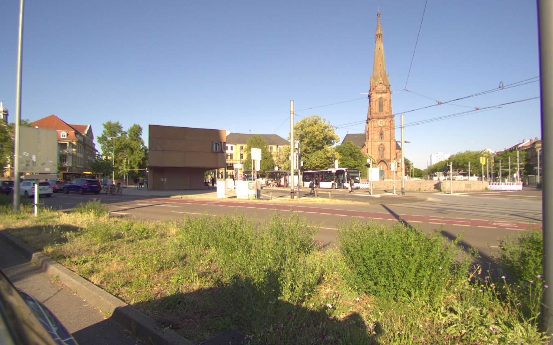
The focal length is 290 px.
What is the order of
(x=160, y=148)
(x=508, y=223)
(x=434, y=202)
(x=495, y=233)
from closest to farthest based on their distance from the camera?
(x=495, y=233) → (x=508, y=223) → (x=434, y=202) → (x=160, y=148)

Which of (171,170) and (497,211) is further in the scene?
(171,170)

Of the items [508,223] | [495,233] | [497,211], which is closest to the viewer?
[495,233]

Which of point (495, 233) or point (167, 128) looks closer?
point (495, 233)

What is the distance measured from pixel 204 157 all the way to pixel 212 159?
37.3 inches

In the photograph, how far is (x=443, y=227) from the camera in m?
8.90

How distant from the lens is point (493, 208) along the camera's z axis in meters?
15.2

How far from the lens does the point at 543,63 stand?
7.90ft

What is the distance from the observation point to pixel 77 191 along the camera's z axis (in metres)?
29.0

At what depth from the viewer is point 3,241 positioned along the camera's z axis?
21.6 feet

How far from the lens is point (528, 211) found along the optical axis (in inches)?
538

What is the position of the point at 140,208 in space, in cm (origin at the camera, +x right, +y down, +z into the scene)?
(-727, 194, 1580)

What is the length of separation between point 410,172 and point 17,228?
5307cm

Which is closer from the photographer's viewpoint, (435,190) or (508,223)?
(508,223)

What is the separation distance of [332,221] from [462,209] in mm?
8838

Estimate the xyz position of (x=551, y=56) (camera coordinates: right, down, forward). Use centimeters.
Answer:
(233, -93, 239)

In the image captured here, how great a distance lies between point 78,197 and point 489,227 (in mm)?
30583

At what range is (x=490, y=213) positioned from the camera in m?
12.6

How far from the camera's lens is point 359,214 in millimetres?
12321

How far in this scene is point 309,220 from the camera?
34.3ft

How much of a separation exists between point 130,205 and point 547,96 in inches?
737

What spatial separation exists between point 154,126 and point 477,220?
31.8 meters

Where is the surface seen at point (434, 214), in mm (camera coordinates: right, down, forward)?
(6948, 1799, 12302)
